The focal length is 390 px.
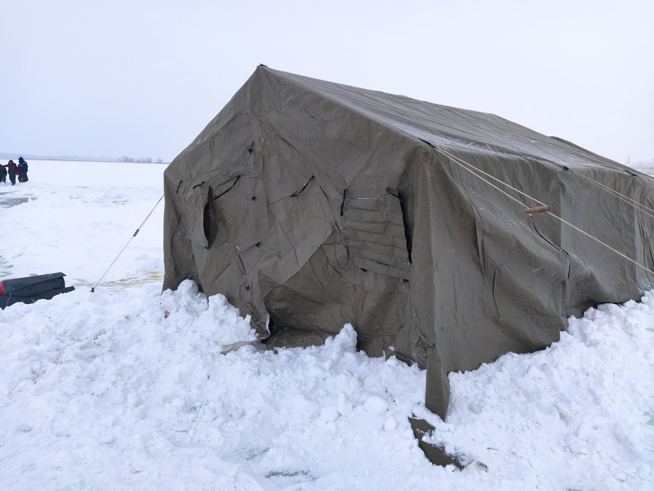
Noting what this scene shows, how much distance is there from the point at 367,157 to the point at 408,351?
1.59 meters

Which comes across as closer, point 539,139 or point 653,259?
point 653,259

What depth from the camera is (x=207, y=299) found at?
4.38 metres

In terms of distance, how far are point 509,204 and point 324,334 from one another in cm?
201

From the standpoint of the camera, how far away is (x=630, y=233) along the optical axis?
15.3 ft

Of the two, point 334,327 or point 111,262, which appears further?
point 111,262

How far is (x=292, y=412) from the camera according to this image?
2.89 m

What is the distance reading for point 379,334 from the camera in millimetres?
3387

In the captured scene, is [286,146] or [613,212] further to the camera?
[613,212]

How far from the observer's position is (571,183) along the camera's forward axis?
3955mm

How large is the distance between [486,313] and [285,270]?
5.93 ft

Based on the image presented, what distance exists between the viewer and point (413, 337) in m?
2.96

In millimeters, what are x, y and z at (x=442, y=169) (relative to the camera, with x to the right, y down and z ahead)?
(822, -538, 2789)

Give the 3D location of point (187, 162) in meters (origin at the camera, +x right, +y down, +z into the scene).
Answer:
(-1.61, -0.95, 4.51)

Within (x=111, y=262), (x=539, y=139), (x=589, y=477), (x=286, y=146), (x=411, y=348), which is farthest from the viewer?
(x=111, y=262)

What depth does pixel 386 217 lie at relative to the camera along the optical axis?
10.0ft

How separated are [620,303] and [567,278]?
1.28 metres

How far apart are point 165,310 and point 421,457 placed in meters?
3.01

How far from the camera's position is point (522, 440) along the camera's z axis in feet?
8.34

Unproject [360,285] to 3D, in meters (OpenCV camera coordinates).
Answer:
(0.29, 0.35, 3.42)

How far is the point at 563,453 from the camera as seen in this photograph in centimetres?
246

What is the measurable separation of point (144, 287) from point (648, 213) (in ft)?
21.1

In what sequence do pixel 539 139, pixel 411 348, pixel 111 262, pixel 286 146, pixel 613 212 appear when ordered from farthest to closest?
1. pixel 111 262
2. pixel 539 139
3. pixel 613 212
4. pixel 286 146
5. pixel 411 348
